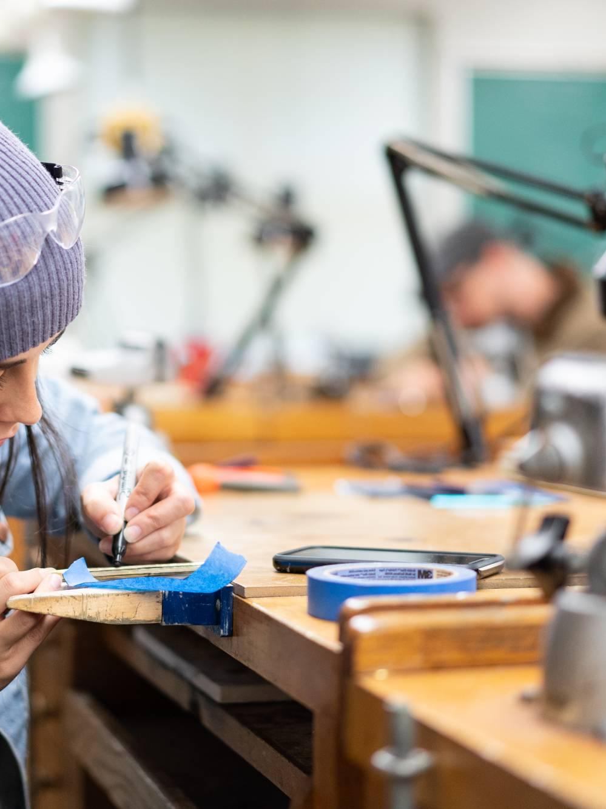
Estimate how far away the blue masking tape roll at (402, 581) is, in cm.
79.8
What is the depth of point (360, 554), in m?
0.952
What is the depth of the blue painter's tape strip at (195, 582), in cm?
90.8
